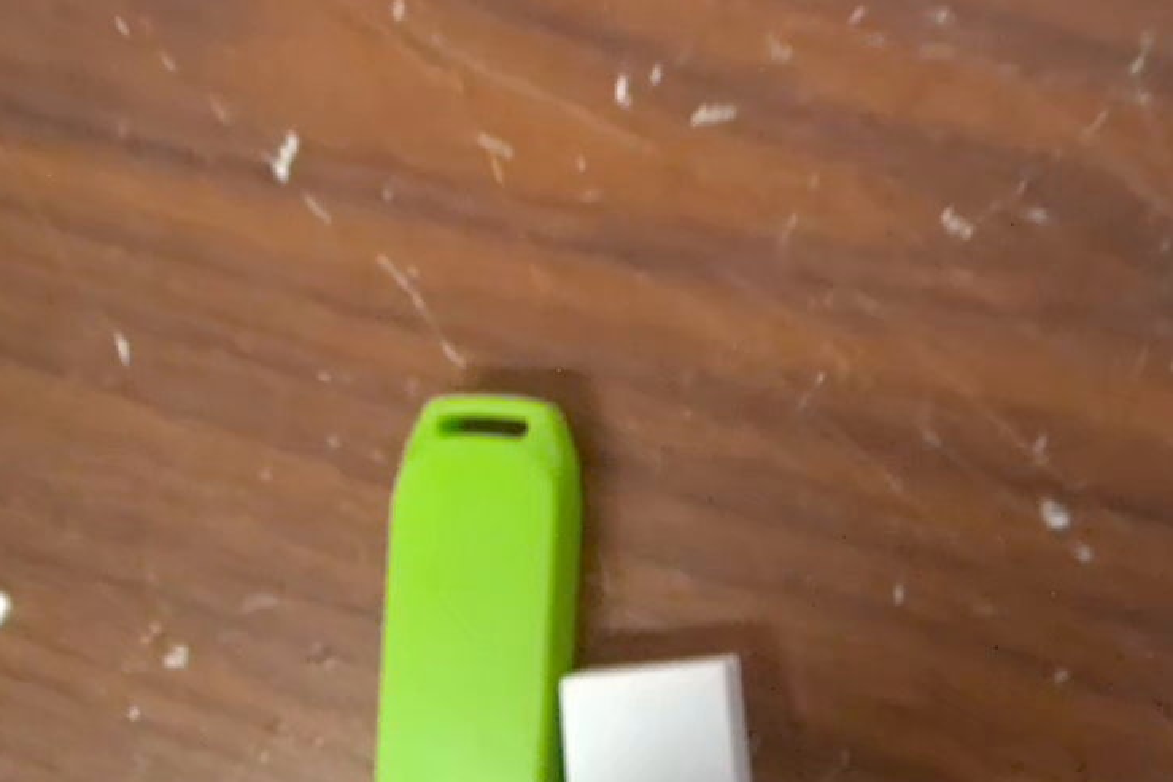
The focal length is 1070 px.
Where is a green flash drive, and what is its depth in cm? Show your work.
Pixel: (483, 544)
Endpoints: (380, 690), (555, 699)
Size in the image = √((555 - 380)² + (699 - 690)²) = 175 px
True size ≈ 1.9 cm
Depth = focal length · true size / size in the image = 1070 · 1.9 / 175 = 11.6 cm
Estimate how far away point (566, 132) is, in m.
0.126
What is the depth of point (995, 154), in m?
0.117
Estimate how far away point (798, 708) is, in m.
0.115
